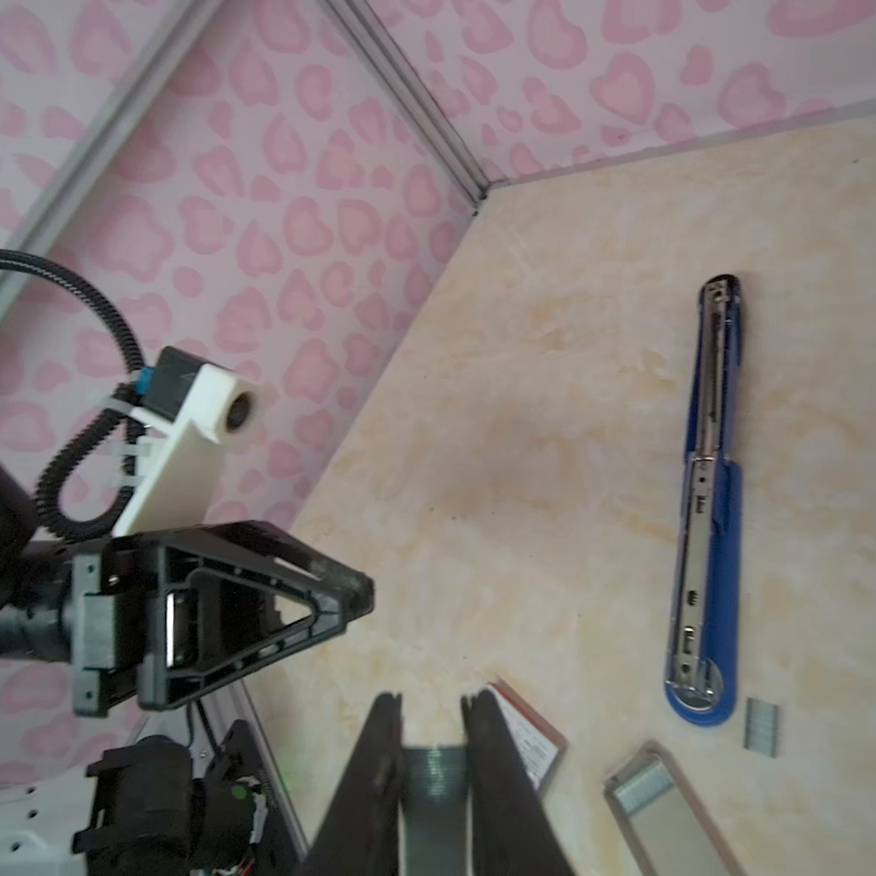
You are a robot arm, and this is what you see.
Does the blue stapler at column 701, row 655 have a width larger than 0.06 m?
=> no
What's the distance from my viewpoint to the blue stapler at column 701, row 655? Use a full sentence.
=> The range from the camera to the blue stapler at column 701, row 655 is 272 mm.
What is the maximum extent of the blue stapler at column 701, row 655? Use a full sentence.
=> At its longest, the blue stapler at column 701, row 655 measures roughly 286 mm.
